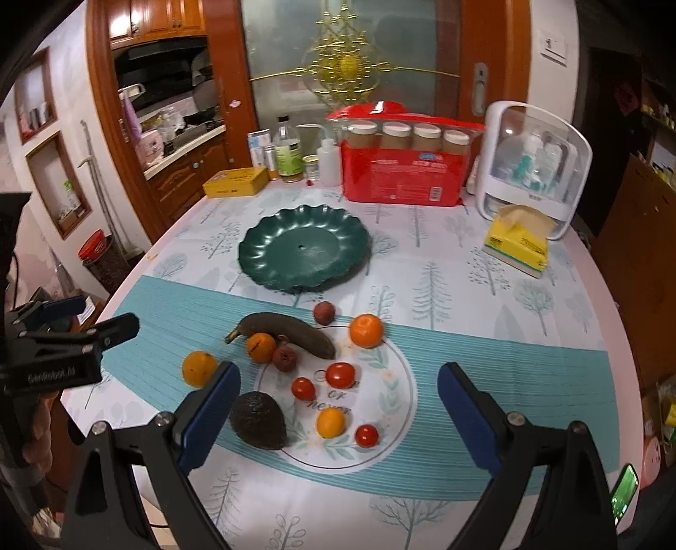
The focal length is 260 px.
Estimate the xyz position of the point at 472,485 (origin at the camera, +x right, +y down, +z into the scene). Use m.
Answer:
(0.152, 0.219, 0.201)

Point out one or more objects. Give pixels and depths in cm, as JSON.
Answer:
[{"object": "white dispenser box", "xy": [535, 169], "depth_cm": 42.2}, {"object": "dark overripe banana", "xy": [283, 330], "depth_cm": 32.8}, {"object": "empty dark green scalloped plate", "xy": [304, 252], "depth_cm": 45.9}, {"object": "avocado", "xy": [258, 419], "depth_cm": 23.0}, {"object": "yellow tissue pack", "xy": [518, 246], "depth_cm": 38.7}, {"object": "yellow tin", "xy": [235, 182], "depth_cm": 62.6}]

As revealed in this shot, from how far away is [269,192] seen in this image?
2.140 ft

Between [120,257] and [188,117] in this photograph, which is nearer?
[120,257]

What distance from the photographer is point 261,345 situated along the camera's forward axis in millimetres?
309

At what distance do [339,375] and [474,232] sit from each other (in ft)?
1.365

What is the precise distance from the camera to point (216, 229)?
0.548 metres

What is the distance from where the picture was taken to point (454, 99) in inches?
19.40

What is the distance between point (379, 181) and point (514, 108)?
0.367 meters

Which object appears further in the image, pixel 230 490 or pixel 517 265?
pixel 517 265

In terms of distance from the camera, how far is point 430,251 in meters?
0.455

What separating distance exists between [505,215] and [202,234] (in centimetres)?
65.4

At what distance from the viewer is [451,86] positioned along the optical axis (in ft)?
1.538

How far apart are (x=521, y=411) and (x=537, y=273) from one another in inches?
10.79

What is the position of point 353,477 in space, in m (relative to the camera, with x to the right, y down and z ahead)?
(0.016, 0.201, 0.227)

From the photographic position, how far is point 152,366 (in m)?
0.320

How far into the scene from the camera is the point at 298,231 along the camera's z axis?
1.652ft

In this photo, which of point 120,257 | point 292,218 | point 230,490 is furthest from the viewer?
point 120,257
